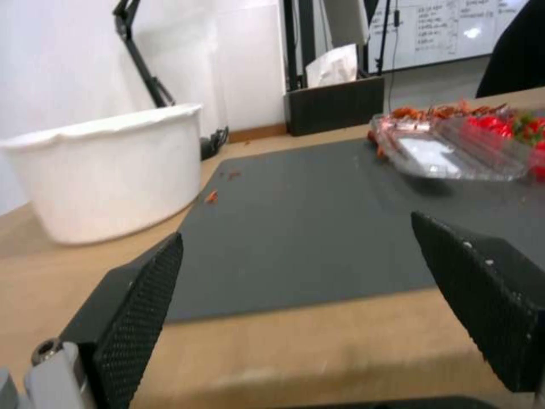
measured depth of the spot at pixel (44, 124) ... 0.691 metres
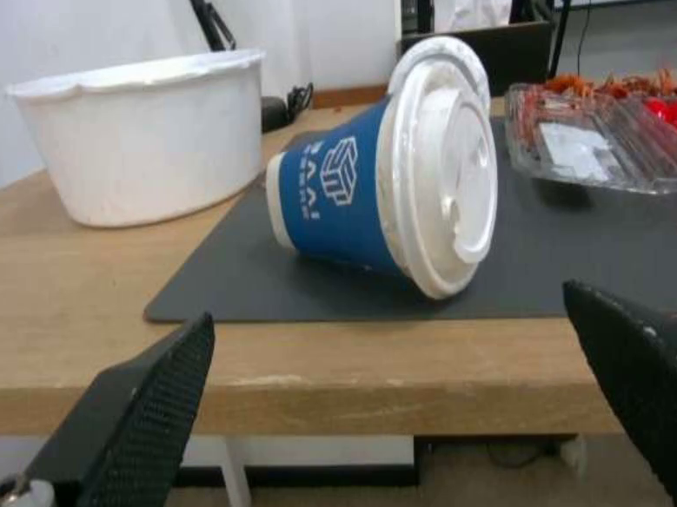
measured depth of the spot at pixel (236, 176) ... 0.411 metres
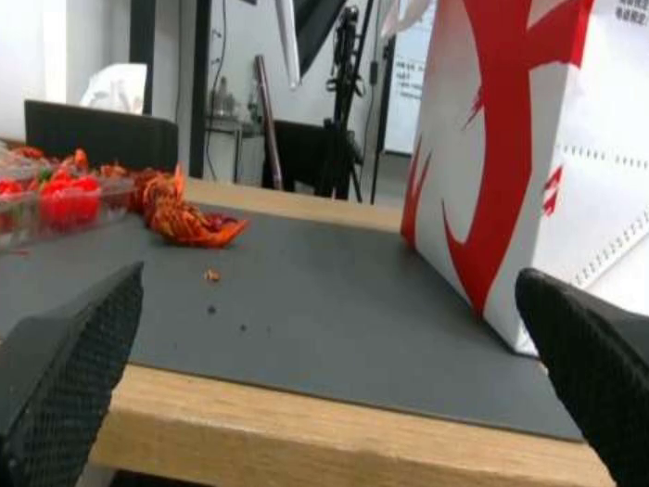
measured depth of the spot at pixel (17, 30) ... 0.764 metres
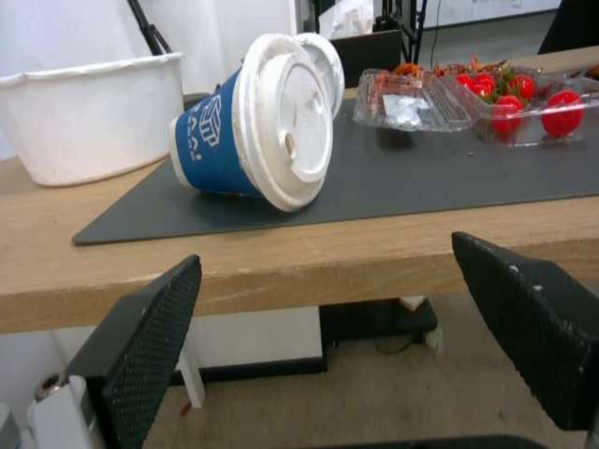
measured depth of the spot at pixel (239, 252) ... 0.194 metres
